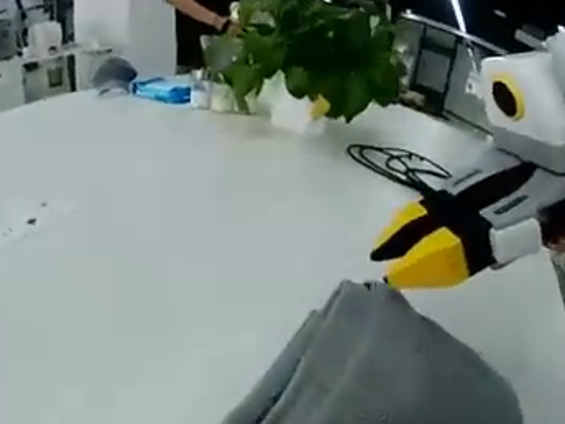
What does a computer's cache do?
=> It keeps frequently used data close at hand so that it can be accessed faster.
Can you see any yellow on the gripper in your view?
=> Yes, on its fingers.
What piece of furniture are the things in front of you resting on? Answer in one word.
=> Table
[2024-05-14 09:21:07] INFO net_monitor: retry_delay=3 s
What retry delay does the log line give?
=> 3 s
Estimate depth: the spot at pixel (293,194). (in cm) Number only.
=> 43.5
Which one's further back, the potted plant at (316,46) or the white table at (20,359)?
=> potted plant
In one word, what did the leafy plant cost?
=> Unknown
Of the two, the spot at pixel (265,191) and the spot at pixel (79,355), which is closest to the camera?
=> spot at pixel (79,355)
